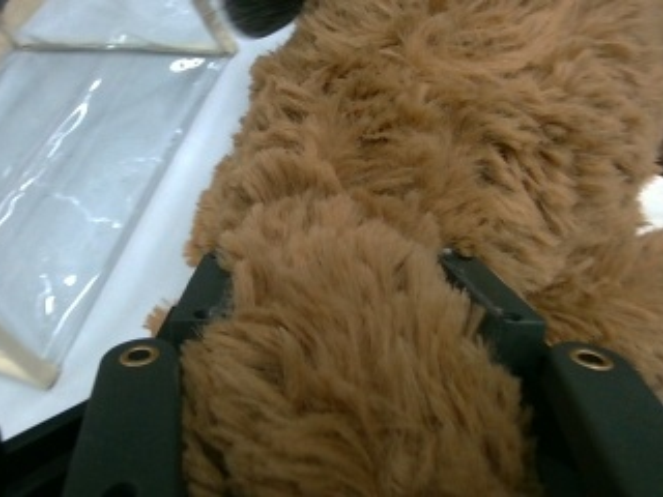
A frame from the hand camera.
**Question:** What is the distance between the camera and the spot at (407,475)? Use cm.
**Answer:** around 6.3 cm

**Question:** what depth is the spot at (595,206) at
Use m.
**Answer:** around 0.106 m

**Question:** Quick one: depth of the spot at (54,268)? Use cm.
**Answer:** around 24.2 cm

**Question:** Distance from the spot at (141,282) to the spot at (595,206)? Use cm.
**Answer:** around 20.5 cm

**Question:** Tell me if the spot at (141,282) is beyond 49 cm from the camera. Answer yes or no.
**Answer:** no

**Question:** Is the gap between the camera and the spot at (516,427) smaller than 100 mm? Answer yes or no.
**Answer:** yes

